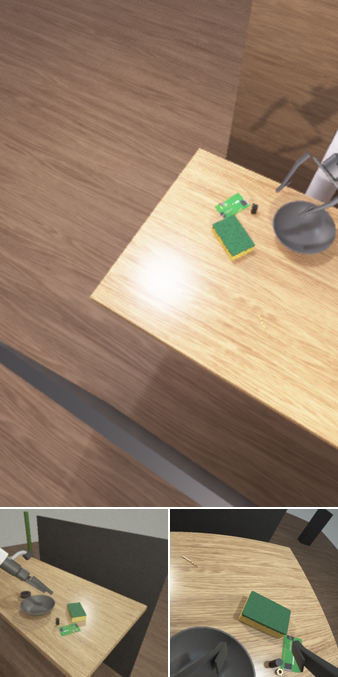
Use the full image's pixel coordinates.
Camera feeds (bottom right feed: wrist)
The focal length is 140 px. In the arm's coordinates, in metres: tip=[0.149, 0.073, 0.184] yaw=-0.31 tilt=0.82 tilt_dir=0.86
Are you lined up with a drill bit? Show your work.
Drill bit: pixel (189, 561)
Spot straight below the gripper: (237, 660)
Error right in the image ≈ -0.142 m
Error up in the image ≈ 0.229 m
Image right, in the arm's axes = (cos(yaw), sin(yaw)) = (cos(-0.31), sin(-0.31)) = (0.952, -0.305)
Image up, in the arm's axes = (-sin(yaw), cos(yaw)) = (0.305, 0.952)
Move = error right × image right + error up × image up = -0.142 × (0.952, -0.305) + 0.229 × (0.305, 0.952) = (-0.065, 0.261) m
New position = tip + move = (0.149, 0.073) + (-0.065, 0.261) = (0.084, 0.334) m
Length of the move = √((-0.065)² + 0.261²) = 0.269 m
Lined up (within 0.02 m)? 0.269 ≥ 0.02, so no
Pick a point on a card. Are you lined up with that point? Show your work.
Card: pixel (288, 655)
Spot straight below the gripper: (237, 660)
Error right in the image ≈ 0.121 m
Error up in the image ≈ 0.020 m
Image right, in the arm's axes = (cos(yaw), sin(yaw)) = (cos(-0.31), sin(-0.31)) = (0.952, -0.305)
Image up, in the arm's axes = (-sin(yaw), cos(yaw)) = (0.305, 0.952)
Move = error right × image right + error up × image up = 0.121 × (0.952, -0.305) + 0.020 × (0.305, 0.952) = (0.121, -0.018) m
New position = tip + move = (0.149, 0.073) + (0.121, -0.018) = (0.270, 0.055) m
Length of the move = √(0.121² + (-0.018)²) = 0.122 m
Lined up (within 0.02 m)? 0.122 ≥ 0.02, so no
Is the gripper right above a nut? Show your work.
Nut: pixel (280, 670)
Spot straight below the gripper: (237, 660)
Error right in the image ≈ 0.096 m
Error up in the image ≈ -0.014 m
Image right, in the arm's axes = (cos(yaw), sin(yaw)) = (cos(-0.31), sin(-0.31)) = (0.952, -0.305)
Image up, in the arm's axes = (-sin(yaw), cos(yaw)) = (0.305, 0.952)
Move = error right × image right + error up × image up = 0.096 × (0.952, -0.305) + (-0.014) × (0.305, 0.952) = (0.087, -0.043) m
New position = tip + move = (0.149, 0.073) + (0.087, -0.043) = (0.236, 0.030) m
Length of the move = √(0.087² + (-0.043)²) = 0.097 m
Lined up (within 0.02 m)? 0.097 ≥ 0.02, so no
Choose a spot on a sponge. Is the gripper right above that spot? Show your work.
Sponge: pixel (265, 615)
Spot straight below the gripper: (237, 660)
Error right in the image ≈ 0.053 m
Error up in the image ≈ 0.096 m
Image right, in the arm's axes = (cos(yaw), sin(yaw)) = (cos(-0.31), sin(-0.31)) = (0.952, -0.305)
Image up, in the arm's axes = (-sin(yaw), cos(yaw)) = (0.305, 0.952)
Move = error right × image right + error up × image up = 0.053 × (0.952, -0.305) + 0.096 × (0.305, 0.952) = (0.080, 0.075) m
New position = tip + move = (0.149, 0.073) + (0.080, 0.075) = (0.229, 0.148) m
Length of the move = √(0.080² + 0.075²) = 0.110 m
Lined up (within 0.02 m)? 0.110 ≥ 0.02, so no
